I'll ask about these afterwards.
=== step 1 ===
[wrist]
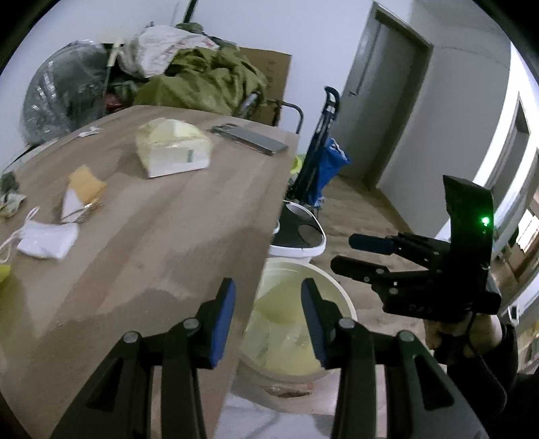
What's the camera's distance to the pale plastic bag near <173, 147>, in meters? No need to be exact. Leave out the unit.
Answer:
0.24
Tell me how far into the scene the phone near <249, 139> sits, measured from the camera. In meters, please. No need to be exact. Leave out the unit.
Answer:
0.40
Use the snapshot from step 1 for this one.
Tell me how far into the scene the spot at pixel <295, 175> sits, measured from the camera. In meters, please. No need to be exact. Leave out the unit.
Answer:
1.48
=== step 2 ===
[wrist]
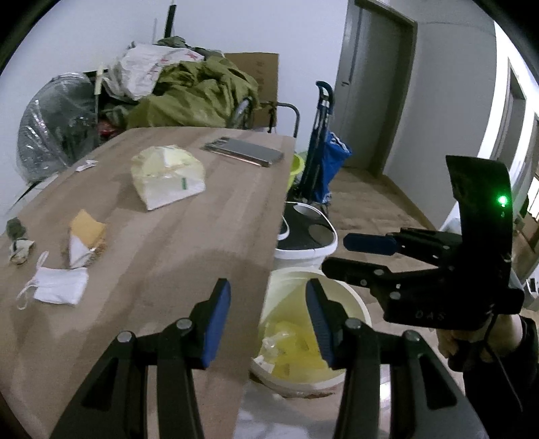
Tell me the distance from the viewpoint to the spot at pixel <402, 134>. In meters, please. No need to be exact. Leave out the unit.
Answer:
1.89
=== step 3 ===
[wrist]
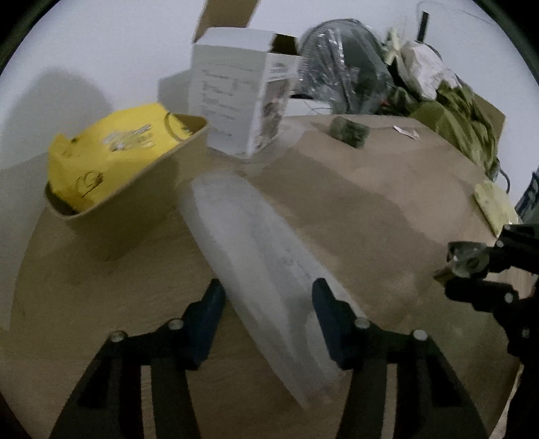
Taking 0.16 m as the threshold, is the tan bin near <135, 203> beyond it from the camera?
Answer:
No
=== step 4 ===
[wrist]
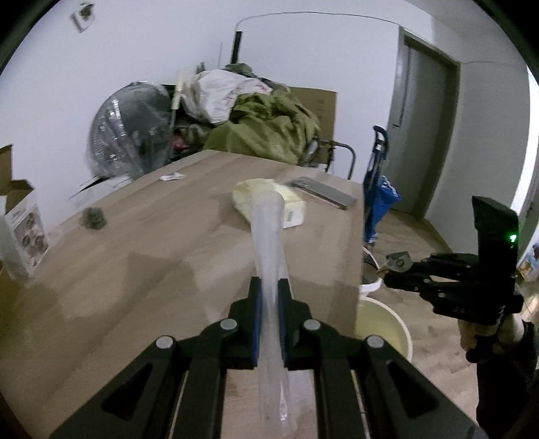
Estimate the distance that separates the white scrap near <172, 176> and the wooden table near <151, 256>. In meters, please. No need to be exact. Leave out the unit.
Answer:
0.31
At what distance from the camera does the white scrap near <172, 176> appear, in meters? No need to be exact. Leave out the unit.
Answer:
0.51
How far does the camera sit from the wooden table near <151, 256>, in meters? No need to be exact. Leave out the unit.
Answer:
0.27
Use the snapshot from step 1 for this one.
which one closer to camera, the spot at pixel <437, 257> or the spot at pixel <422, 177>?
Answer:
spot at pixel <437, 257>
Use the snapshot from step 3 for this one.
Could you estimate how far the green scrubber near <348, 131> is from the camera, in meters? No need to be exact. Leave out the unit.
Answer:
0.28
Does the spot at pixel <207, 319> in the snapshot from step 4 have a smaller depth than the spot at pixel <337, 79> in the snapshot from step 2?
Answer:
Yes
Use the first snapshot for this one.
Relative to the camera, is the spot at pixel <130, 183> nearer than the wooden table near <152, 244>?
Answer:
No
